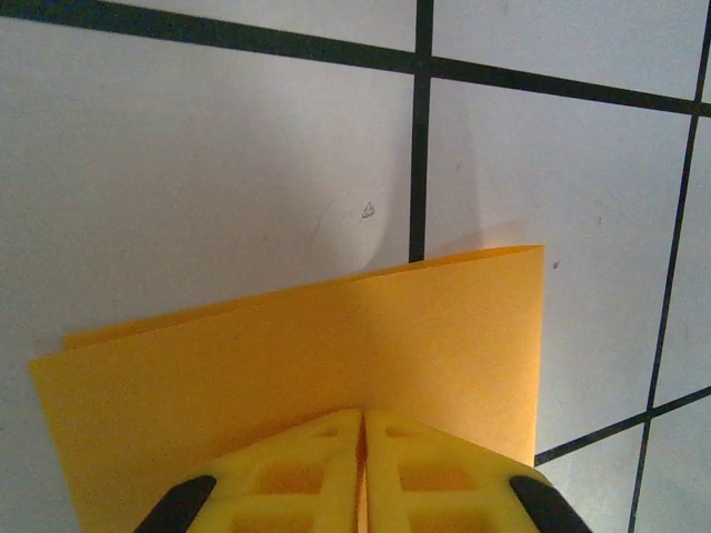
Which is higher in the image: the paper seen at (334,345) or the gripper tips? the paper seen at (334,345)
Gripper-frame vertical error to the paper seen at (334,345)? up 2.0cm
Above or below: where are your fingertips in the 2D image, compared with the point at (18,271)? below
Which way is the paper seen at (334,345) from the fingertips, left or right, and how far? left 0.5cm
